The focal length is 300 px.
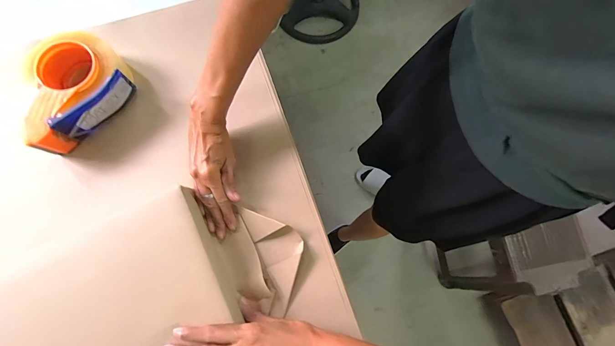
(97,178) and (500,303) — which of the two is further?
(500,303)

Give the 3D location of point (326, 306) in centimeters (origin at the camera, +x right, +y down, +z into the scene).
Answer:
(2.6, 17.6, 39.1)

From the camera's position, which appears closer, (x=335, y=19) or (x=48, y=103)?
(x=48, y=103)

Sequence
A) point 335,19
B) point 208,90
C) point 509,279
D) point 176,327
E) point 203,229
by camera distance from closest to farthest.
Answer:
point 176,327, point 208,90, point 203,229, point 509,279, point 335,19

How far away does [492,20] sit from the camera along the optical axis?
22.7 cm

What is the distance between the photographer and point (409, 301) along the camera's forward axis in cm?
119.7

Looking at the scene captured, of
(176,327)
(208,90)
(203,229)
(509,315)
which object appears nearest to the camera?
(176,327)

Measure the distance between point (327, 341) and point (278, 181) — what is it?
0.703 feet

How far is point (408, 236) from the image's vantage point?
698mm

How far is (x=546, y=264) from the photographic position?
2.747 feet

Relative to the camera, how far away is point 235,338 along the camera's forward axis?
0.324 m

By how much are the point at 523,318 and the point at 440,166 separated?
0.997 meters

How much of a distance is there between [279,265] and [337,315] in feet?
0.324

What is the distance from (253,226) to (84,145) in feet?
0.924

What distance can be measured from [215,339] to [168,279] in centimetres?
8.9

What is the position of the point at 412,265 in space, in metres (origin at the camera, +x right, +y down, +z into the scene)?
(0.445, 0.390, 1.251)

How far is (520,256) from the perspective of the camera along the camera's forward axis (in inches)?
33.37

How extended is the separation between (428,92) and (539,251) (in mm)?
714

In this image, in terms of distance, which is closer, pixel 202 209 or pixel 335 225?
pixel 202 209

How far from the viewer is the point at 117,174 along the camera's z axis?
43.2 cm

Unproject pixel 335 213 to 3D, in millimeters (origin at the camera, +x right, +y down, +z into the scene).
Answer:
(120, 174, 1265)

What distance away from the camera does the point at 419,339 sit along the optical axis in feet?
3.681

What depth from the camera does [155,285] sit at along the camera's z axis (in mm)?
346
